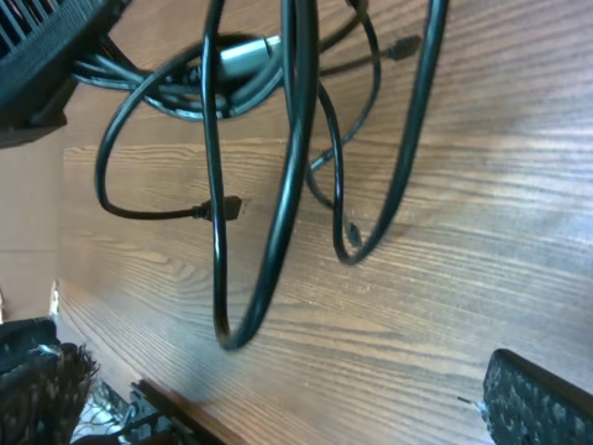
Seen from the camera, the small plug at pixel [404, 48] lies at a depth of 0.327 m.
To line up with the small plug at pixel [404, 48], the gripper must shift right.
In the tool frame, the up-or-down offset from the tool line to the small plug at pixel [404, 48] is 0.063 m up.
